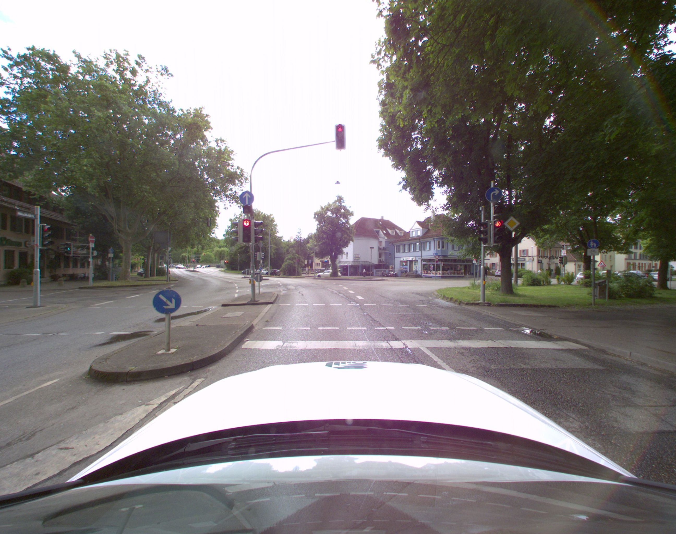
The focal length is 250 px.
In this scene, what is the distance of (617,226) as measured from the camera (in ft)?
82.5

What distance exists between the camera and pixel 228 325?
6.04m

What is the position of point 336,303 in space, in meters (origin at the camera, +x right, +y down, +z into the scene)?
(-0.24, 1.54, 10.41)

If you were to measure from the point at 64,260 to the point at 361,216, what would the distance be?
52158 millimetres

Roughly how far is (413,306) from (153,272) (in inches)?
1695

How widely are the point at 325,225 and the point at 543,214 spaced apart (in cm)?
2459

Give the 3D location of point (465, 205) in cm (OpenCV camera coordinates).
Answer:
(692, -334, 1425)

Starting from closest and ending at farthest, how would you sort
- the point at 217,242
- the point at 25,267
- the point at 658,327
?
1. the point at 658,327
2. the point at 25,267
3. the point at 217,242

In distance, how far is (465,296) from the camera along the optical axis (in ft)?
42.5

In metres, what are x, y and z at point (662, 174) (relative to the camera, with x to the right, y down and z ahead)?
(10.42, -2.94, 8.24)

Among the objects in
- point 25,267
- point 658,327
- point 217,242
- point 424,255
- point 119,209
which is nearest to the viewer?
point 658,327

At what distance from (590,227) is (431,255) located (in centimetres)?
2322

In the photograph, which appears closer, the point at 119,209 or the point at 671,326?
the point at 671,326

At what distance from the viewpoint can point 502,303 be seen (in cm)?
1039

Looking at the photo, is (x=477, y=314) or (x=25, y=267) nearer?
(x=477, y=314)

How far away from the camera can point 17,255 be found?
72.2 ft

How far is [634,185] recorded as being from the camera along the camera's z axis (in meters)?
16.5

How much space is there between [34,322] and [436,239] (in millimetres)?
44525

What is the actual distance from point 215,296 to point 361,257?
45338 millimetres

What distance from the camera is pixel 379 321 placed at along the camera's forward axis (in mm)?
7118

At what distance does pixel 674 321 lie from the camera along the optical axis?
7.53 metres

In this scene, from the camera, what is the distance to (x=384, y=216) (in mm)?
66879

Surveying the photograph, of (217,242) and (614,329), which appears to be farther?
(217,242)
